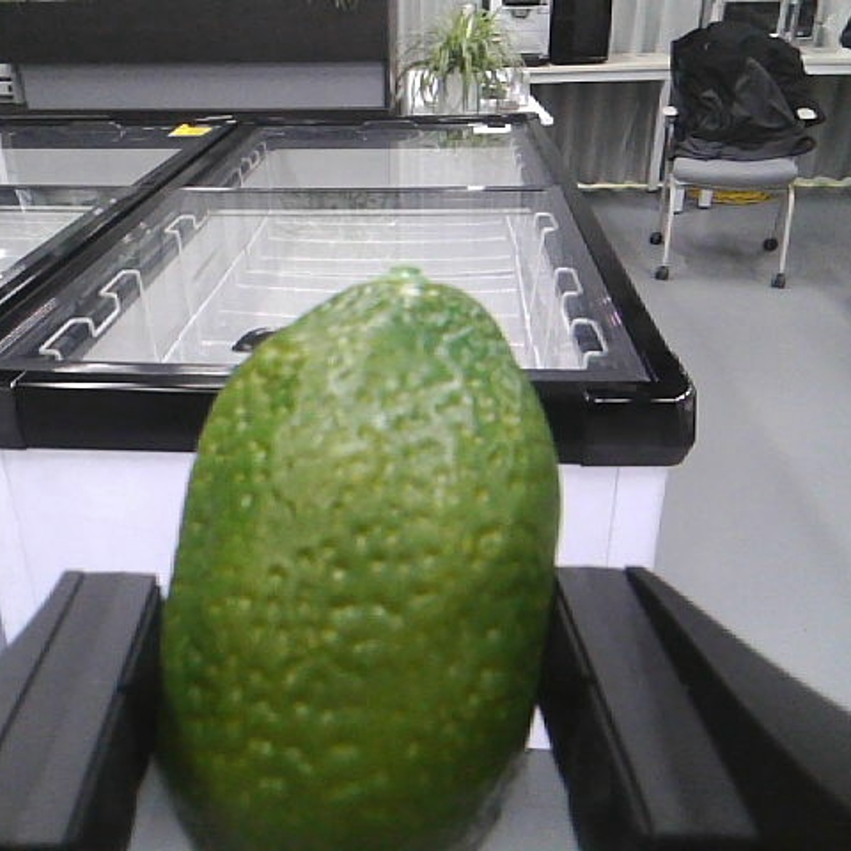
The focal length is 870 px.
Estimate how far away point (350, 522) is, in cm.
10.1
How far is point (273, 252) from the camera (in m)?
1.422
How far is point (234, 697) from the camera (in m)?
0.101
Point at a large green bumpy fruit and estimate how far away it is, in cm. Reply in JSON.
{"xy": [359, 601], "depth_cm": 9.9}
